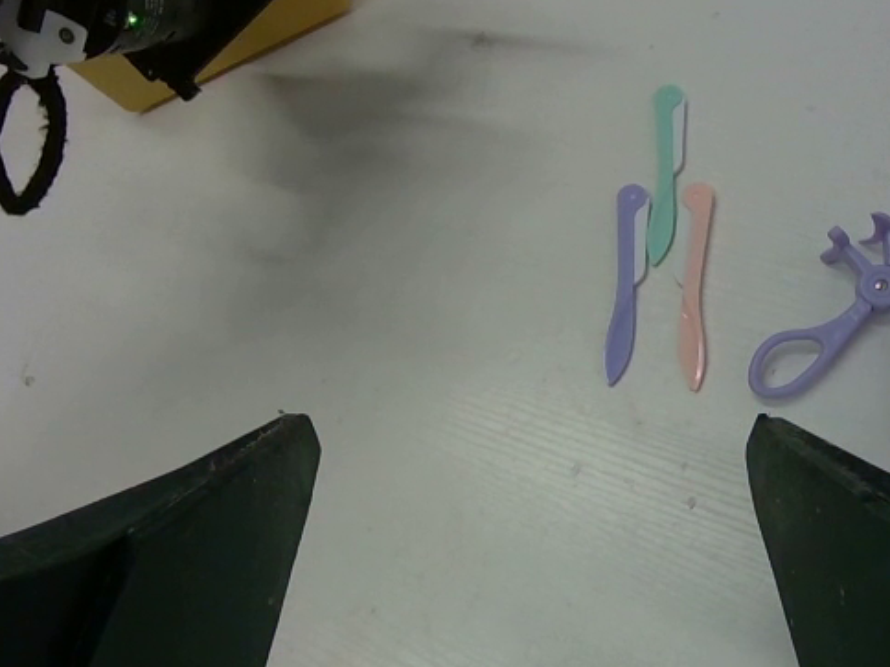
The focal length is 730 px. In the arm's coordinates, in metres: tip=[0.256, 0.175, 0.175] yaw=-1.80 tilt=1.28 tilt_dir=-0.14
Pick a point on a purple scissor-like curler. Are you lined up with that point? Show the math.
Purple scissor-like curler: at (883, 291)
Where the gripper would land if lowered vertically: (654, 541)
Gap right in the image ~ 0.104 m
Gap up in the image ~ 0.095 m
Image right, in the arm's axes = (cos(yaw), sin(yaw)) = (cos(-1.80), sin(-1.80)) = (-0.227, -0.974)
Image up, in the arm's axes = (-sin(yaw), cos(yaw)) = (0.974, -0.227)
Move = gap right * image right + gap up * image up = 0.104 * (-0.227, -0.974) + 0.095 * (0.974, -0.227) = (0.069, -0.123) m
New position = tip + move = (0.256, 0.175) + (0.069, -0.123) = (0.325, 0.052) m
Distance to move = sqrt(0.069**2 + (-0.123)**2) = 0.141 m
Lined up (within 0.02 m)? 0.141 >= 0.02, so no
